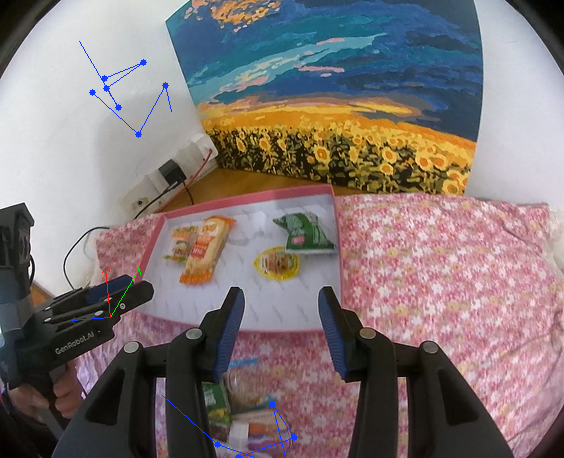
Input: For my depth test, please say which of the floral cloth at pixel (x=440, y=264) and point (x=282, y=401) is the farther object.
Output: The floral cloth at pixel (x=440, y=264), it's more distant.
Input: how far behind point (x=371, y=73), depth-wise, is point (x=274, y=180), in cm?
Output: 21.4 centimeters, approximately.
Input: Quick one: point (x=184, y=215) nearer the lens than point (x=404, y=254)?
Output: No
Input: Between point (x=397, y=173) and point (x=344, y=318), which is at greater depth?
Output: Point (x=397, y=173) lies farther out.
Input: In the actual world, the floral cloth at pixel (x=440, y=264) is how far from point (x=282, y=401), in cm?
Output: Somewhere around 21.8 centimeters.
